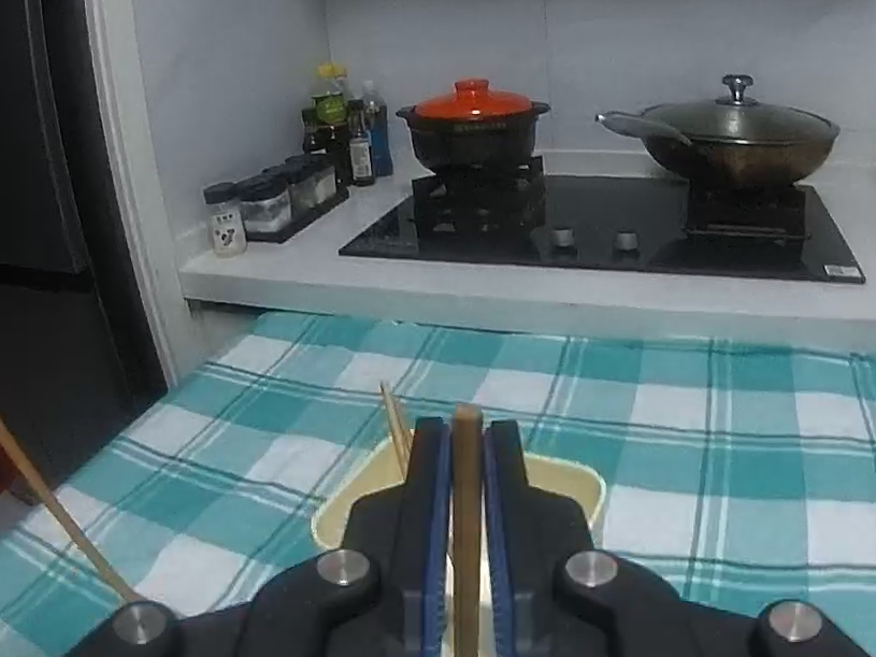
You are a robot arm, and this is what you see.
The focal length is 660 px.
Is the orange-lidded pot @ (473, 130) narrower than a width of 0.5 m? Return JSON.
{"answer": true}
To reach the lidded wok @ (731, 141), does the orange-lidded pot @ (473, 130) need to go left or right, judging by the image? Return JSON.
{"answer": "right"}
